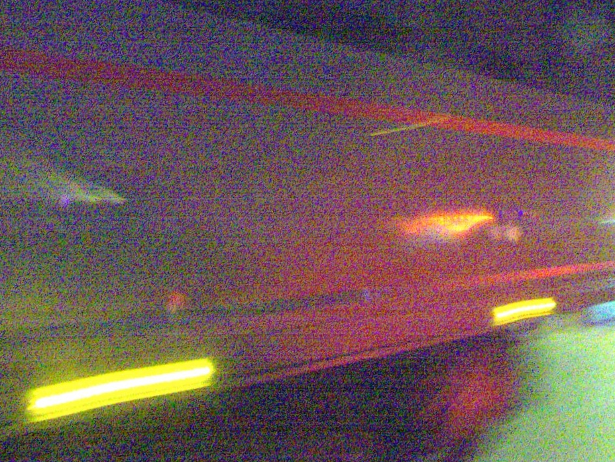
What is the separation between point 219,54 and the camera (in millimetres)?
2453

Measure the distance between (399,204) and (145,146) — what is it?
1363mm

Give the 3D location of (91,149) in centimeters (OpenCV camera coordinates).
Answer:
(-71, -26, 213)

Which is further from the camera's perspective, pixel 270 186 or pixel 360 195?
pixel 360 195

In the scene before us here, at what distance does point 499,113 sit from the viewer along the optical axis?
371cm

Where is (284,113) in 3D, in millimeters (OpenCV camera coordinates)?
(-94, -469, 2700)

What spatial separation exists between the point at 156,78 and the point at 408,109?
1381mm

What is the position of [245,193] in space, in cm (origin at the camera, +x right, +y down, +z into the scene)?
(-24, -14, 256)

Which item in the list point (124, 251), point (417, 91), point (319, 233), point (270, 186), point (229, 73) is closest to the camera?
point (124, 251)

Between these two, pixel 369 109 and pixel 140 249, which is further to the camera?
pixel 369 109

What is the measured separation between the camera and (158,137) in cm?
229

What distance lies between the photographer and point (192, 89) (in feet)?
7.77

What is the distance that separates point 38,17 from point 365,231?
1627mm

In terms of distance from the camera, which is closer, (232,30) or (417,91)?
(232,30)

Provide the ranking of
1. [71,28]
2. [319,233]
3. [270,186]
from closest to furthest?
[71,28]
[270,186]
[319,233]

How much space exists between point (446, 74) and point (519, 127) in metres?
0.75

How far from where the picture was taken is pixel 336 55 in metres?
2.90

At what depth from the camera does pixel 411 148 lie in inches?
127

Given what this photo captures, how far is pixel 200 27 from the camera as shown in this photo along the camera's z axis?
2.39m

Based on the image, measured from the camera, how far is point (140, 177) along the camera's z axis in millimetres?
2252

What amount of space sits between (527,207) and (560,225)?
420 millimetres

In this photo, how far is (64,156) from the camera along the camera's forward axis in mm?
2073

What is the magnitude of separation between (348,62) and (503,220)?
142cm
